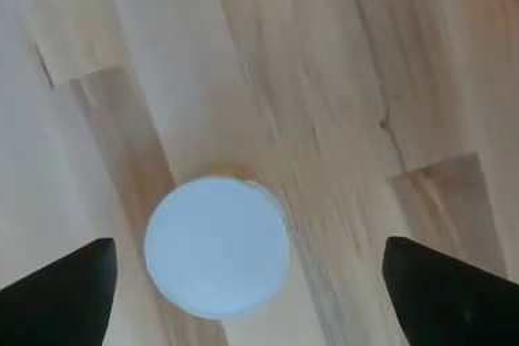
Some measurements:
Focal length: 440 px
Query: Let's figure out how wide the pill bottle at pixel (x=218, y=248) is.
1. 20 mm
2. 30 mm
3. 44 mm
Result: 3
Query: What's the camera's distance to the pill bottle at pixel (x=218, y=248)?
1. 135 mm
2. 95 mm
Result: 1
